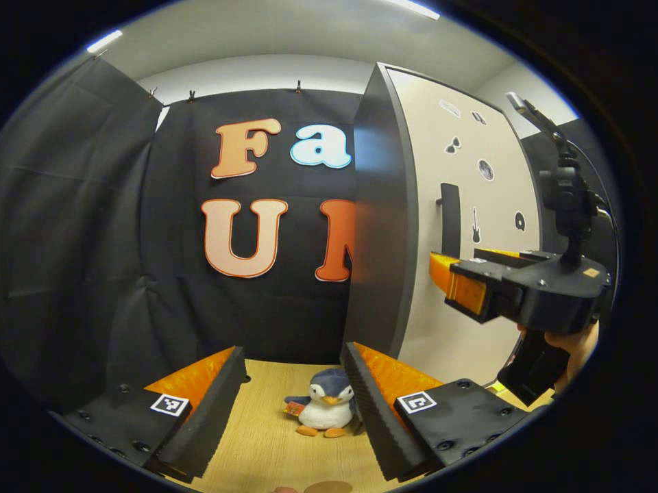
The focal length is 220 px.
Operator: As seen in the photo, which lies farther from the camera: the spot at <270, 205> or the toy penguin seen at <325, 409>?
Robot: the spot at <270, 205>
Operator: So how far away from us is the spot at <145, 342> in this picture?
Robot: 20.2 in
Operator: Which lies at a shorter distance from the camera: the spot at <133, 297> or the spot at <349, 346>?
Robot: the spot at <349, 346>
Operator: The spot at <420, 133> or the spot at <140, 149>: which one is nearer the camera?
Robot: the spot at <420, 133>
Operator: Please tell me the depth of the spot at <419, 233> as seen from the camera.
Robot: 11.8 in
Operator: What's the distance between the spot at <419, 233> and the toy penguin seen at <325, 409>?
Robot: 17.8 in
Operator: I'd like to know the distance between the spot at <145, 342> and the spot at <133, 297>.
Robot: 8.0 in
